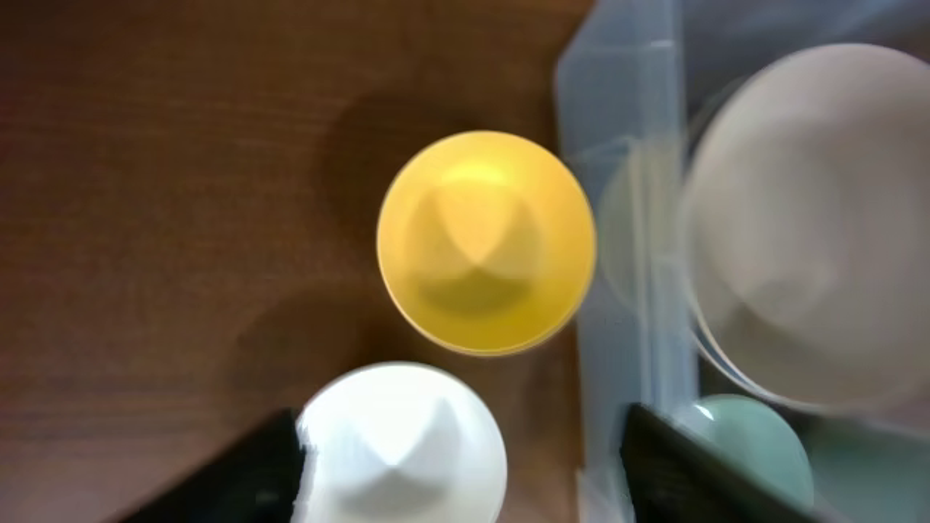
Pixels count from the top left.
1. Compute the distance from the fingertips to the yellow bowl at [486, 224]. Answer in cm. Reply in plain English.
The yellow bowl at [486, 224] sits 21.4 cm from the gripper's fingertips.
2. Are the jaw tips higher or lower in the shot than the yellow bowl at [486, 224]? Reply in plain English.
In the shot, the jaw tips appear lower than the yellow bowl at [486, 224].
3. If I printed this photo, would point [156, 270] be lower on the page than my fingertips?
No.
